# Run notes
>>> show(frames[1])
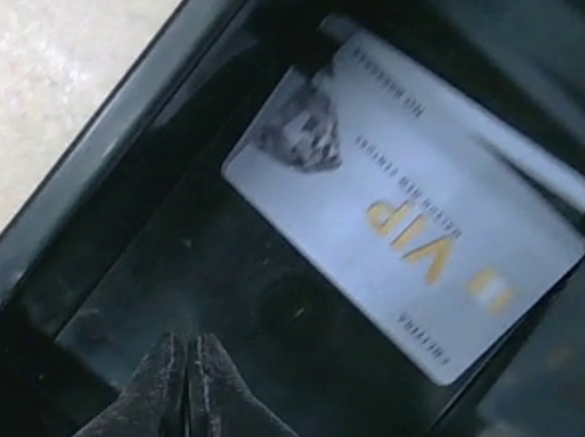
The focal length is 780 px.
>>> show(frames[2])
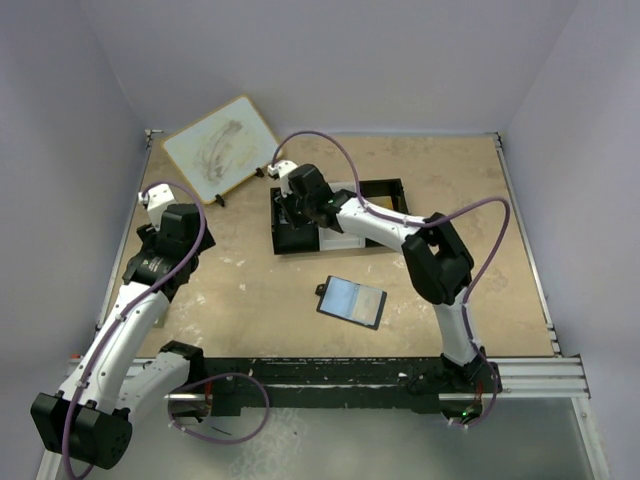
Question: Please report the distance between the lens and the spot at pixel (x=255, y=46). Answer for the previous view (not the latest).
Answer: Its depth is about 17.7 centimeters.

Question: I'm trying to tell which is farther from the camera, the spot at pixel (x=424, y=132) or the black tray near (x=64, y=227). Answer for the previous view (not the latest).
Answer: It would be the spot at pixel (x=424, y=132).

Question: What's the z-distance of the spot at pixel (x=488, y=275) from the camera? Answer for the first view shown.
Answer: Roughly 22.1 centimeters.

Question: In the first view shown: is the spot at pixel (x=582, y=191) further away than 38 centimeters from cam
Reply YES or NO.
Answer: NO.

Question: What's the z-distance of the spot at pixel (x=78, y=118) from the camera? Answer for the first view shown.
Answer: It's 22.1 centimeters away.

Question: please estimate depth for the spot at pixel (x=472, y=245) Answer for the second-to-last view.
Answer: About 22.1 centimeters from the camera.

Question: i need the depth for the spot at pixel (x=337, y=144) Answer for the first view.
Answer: Around 21.9 centimeters.

